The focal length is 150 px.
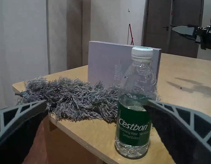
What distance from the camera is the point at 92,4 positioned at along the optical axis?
2133mm

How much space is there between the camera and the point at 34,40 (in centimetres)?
156.7

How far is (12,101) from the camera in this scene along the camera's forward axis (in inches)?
61.63

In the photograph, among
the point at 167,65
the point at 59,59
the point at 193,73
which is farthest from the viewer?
the point at 59,59

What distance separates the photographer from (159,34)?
407.5 cm

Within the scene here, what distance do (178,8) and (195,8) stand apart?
433 mm

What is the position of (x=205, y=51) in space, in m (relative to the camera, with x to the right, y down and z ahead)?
(2.513, -0.703, 3.524)

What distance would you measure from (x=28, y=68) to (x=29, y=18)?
1.840ft

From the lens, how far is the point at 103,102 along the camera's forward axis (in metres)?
0.36

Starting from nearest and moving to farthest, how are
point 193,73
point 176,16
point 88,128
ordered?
1. point 88,128
2. point 193,73
3. point 176,16

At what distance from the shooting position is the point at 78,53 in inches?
95.24

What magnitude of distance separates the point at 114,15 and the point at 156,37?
1968mm

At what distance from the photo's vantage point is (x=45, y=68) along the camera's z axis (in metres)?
1.79

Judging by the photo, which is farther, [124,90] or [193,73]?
[193,73]

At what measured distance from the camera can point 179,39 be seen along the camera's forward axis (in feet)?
12.53

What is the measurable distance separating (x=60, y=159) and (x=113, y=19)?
2.60 metres

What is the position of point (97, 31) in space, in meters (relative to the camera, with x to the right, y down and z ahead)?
(-0.123, -0.834, 2.392)

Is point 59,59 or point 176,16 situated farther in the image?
point 176,16

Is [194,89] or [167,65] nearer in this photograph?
[194,89]

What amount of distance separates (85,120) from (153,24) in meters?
4.36

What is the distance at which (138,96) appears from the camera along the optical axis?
0.22 m

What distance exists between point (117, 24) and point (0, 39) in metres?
2.10

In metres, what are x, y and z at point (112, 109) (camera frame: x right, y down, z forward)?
(0.016, 0.063, 0.346)
